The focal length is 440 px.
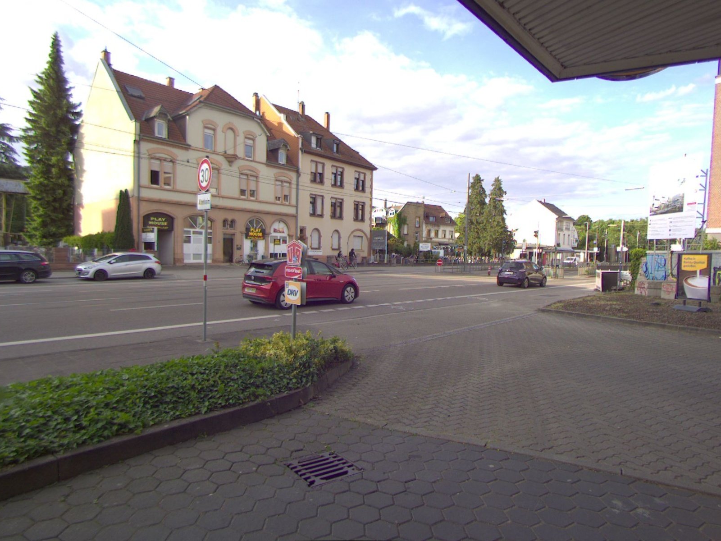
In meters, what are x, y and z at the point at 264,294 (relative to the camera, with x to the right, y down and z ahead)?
(-2.85, 0.67, 13.13)

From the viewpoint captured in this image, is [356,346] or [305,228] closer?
[356,346]

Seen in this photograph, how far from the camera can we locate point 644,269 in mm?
21605

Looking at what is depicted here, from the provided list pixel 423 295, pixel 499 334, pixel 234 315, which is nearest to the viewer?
pixel 499 334

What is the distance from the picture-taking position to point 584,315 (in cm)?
1213

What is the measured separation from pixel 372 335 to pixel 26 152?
41.7 m

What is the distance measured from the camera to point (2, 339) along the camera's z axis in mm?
8110

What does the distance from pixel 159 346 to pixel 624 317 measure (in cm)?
1045

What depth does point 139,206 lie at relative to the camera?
3263 cm

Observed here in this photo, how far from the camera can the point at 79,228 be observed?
38794 mm

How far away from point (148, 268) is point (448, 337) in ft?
72.0

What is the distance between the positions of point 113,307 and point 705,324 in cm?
1419

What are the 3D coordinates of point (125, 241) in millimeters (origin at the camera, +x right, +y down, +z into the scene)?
(-16886, -1965, 31491)

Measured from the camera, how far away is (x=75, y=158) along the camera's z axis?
128 feet

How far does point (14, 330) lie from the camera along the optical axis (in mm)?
8807

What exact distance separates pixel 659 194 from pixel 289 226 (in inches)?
1263

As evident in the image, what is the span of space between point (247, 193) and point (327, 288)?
27.6m

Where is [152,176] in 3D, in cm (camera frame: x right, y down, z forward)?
(-1803, -789, 3825)

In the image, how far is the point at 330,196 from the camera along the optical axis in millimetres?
48775

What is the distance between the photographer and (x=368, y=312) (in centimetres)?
1323

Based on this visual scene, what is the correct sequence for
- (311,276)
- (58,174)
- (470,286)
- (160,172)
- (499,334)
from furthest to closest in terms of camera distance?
(58,174)
(160,172)
(470,286)
(311,276)
(499,334)

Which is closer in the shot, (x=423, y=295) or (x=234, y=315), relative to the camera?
(x=234, y=315)
